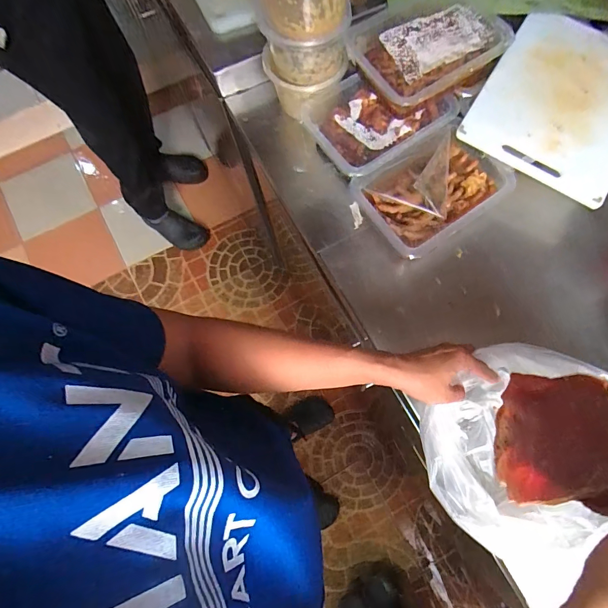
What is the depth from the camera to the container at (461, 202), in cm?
51.6
